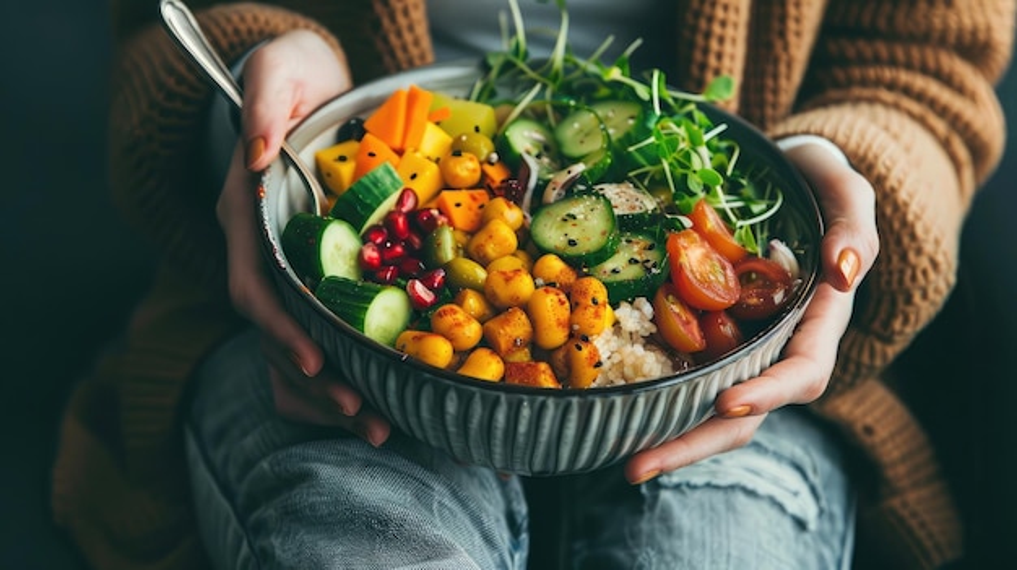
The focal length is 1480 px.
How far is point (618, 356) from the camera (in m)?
0.534
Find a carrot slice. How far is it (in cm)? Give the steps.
Location: (415, 117)
Edge pixels: (406, 148), (421, 90)
Apparent span = sqrt((421 - 406)**2 + (148 - 90)**2) = 60 px
Physical span ~ 2.4 cm
Depth = focal length * physical span / apparent span = 1480 * 2.4 / 60 = 59.2 cm
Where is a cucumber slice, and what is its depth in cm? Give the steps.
Location: (367, 307)
Edge pixels: (317, 286), (408, 323)
Apparent span = sqrt((408 - 317)**2 + (323 - 286)**2) = 98 px
Physical span ~ 3.5 cm
Depth = focal length * physical span / apparent span = 1480 * 3.5 / 98 = 52.9 cm
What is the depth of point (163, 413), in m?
0.711
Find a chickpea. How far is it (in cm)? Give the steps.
Location: (549, 317)
Edge pixels: (546, 286), (553, 348)
Apparent span = sqrt((553 - 546)**2 + (348 - 286)**2) = 62 px
Physical span ~ 2.2 cm
Depth = focal length * physical span / apparent span = 1480 * 2.2 / 62 = 52.5 cm
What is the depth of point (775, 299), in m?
0.557
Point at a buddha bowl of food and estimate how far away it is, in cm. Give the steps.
Location: (540, 254)
Edge pixels: (262, 229), (813, 278)
Apparent span = sqrt((813 - 262)**2 + (278 - 229)**2) = 553 px
Physical span ~ 20.9 cm
Depth = focal length * physical span / apparent span = 1480 * 20.9 / 553 = 55.9 cm
